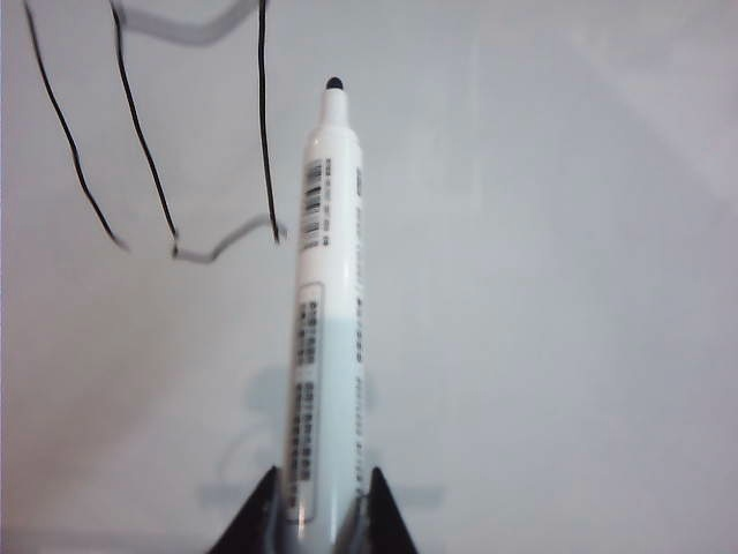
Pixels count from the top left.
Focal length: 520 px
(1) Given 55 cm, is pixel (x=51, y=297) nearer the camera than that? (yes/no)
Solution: Yes
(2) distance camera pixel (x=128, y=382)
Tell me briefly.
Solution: Pixel (x=128, y=382) has a depth from the camera of 0.396 m.
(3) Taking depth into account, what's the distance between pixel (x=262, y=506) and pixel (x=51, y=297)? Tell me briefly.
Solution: Measured in 3D, the distance from pixel (x=262, y=506) to pixel (x=51, y=297) is 0.372 m.
